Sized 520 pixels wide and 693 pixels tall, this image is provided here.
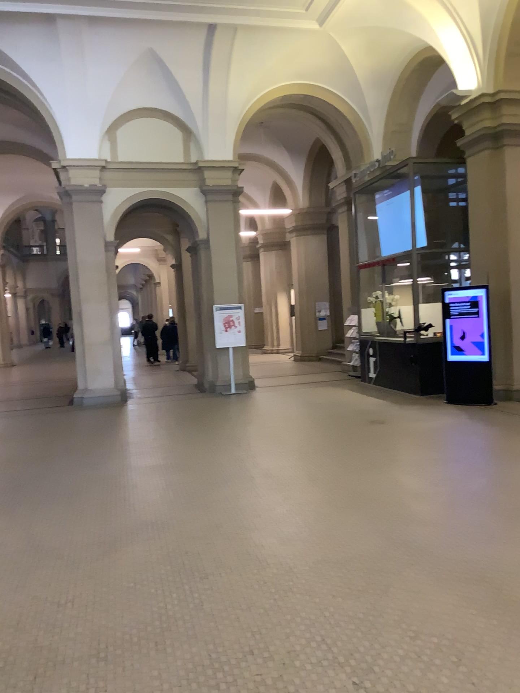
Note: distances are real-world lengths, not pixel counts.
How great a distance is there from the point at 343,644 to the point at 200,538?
62.8 inches

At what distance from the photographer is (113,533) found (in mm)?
4258

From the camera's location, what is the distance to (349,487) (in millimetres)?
4941

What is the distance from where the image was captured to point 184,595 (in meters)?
3.26

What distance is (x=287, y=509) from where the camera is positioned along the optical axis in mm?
4559

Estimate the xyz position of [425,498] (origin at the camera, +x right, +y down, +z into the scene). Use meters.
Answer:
(1.33, 1.27, 4.57)

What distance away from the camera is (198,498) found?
4930 millimetres

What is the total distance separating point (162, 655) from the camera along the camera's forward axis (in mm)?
2709

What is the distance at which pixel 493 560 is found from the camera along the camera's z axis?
3.48m

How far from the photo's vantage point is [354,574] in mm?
3396

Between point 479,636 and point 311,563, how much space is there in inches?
44.6

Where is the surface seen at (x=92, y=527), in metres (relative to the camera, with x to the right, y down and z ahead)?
(-1.28, 1.45, 4.39)

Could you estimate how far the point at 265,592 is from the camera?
10.6ft

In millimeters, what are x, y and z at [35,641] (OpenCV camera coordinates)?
(-1123, 1521, 2881)
